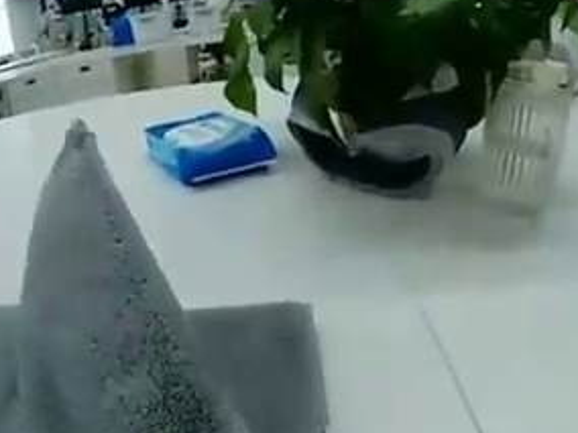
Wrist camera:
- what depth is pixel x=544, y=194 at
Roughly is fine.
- roughly 37 cm
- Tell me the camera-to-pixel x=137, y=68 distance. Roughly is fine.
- roughly 287 cm
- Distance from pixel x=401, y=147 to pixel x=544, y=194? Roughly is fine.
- roughly 15 cm
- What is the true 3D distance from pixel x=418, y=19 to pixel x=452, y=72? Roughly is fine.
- roughly 8 cm
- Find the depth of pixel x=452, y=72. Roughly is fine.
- roughly 33 cm
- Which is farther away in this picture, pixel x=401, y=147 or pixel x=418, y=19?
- pixel x=401, y=147
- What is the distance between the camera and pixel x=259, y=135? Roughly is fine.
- roughly 47 cm
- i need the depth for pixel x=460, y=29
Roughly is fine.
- roughly 28 cm
